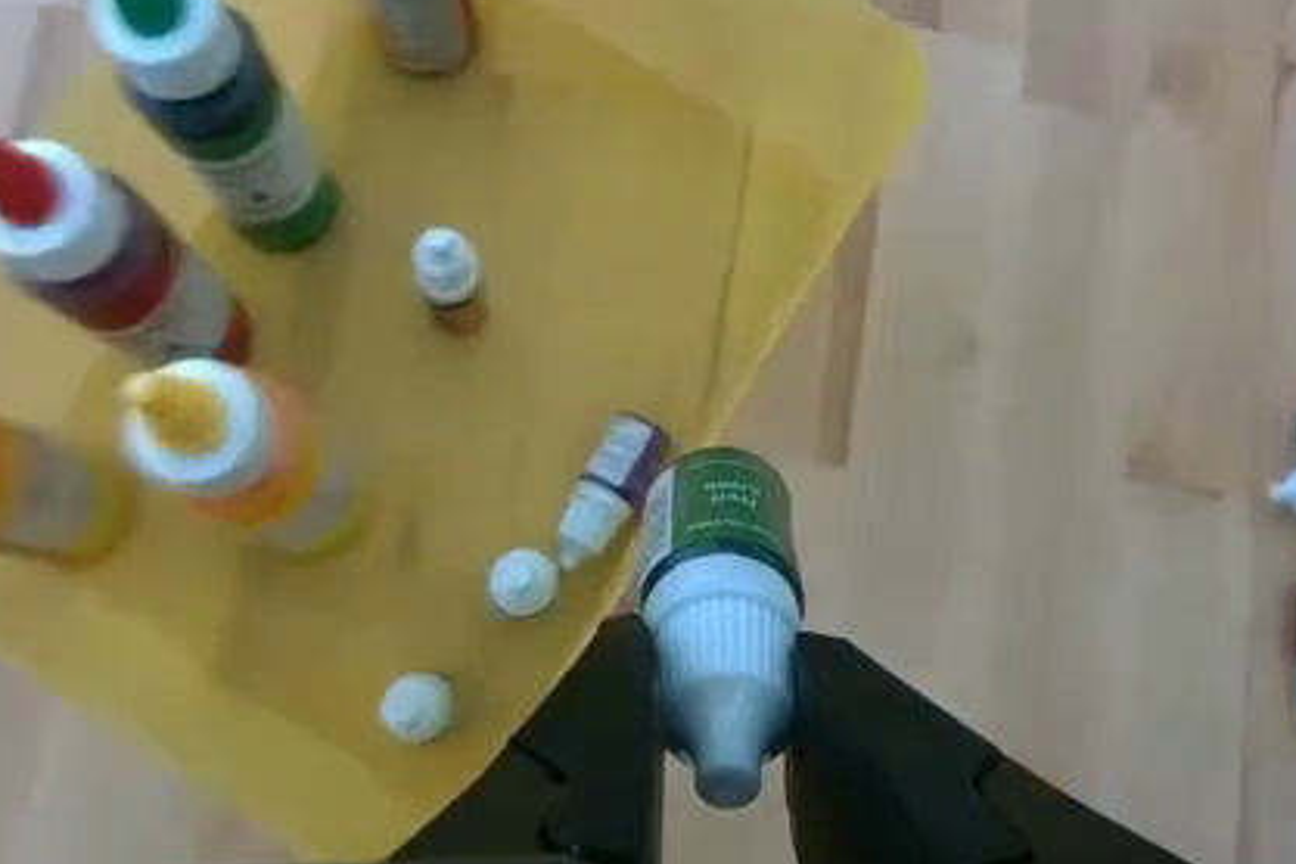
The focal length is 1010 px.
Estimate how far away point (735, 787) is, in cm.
9.2
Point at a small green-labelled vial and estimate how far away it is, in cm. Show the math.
Position in the image: (722, 560)
Edge pixels: (648, 627), (800, 627)
Apparent size = 800 - 648 = 152 px
Real size ≈ 1.6 cm
Depth = focal length · real size / apparent size = 1010 · 1.6 / 152 = 10.6 cm
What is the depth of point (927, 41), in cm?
33.7
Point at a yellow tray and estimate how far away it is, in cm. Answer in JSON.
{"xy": [790, 113], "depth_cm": 31.9}
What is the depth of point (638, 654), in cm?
9.4
